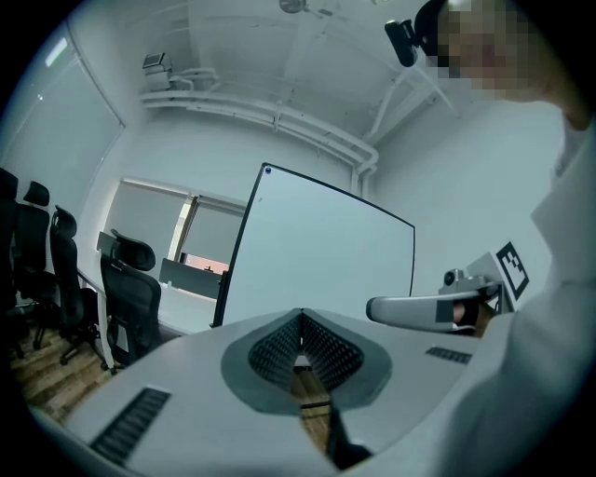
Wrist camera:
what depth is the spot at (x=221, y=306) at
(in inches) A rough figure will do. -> Around 20 in.
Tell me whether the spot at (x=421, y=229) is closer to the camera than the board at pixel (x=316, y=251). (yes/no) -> no
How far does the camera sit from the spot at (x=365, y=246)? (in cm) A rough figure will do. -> Roughly 75 cm from the viewpoint.
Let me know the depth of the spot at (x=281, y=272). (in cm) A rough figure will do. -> 61 cm or so.
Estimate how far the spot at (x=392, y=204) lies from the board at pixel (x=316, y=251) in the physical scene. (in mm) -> approx 1391 mm
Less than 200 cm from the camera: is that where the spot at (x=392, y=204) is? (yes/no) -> yes
